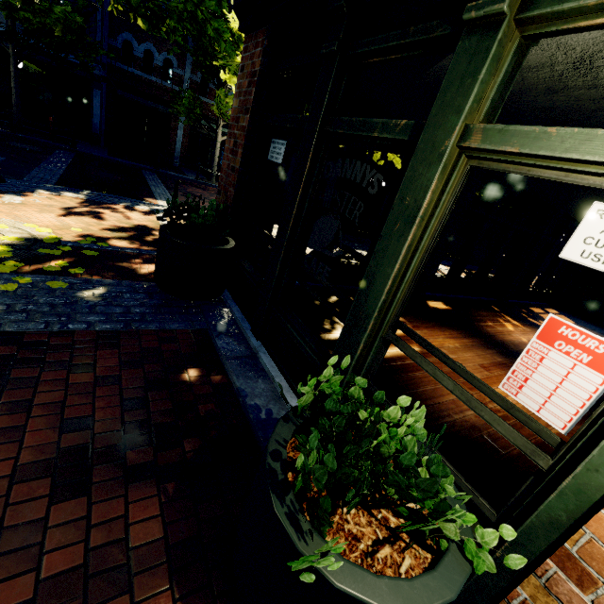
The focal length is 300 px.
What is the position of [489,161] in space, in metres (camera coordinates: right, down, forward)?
(1.04, -0.78, 1.68)

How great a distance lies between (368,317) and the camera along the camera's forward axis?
7.28ft

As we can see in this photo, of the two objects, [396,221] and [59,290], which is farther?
[59,290]

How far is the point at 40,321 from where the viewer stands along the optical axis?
119 inches

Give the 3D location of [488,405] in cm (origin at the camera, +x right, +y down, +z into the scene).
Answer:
(253, 140, 409)

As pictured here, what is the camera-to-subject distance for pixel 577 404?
4.53 ft

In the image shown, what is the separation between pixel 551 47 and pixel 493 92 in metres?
1.21

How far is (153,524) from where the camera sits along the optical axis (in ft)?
5.94

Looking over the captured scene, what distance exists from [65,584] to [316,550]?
1.36 metres

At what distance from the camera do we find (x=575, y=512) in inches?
48.6

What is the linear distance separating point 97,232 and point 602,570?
7.01 metres

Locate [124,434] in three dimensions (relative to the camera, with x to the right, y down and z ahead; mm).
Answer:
(-1333, 994, 2264)

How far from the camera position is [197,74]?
58.0ft

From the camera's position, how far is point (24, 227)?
15.7 ft

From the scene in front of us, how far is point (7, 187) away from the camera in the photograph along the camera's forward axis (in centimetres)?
657

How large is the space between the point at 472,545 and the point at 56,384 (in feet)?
9.83

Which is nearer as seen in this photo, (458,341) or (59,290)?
(59,290)

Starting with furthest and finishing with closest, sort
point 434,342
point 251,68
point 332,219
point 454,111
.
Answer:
point 434,342, point 251,68, point 332,219, point 454,111

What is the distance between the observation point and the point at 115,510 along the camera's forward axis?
1.82 meters

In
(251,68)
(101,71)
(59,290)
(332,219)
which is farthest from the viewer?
(101,71)

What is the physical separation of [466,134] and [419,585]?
214 centimetres

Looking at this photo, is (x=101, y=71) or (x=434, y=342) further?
(x=101, y=71)

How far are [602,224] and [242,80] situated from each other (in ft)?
15.0
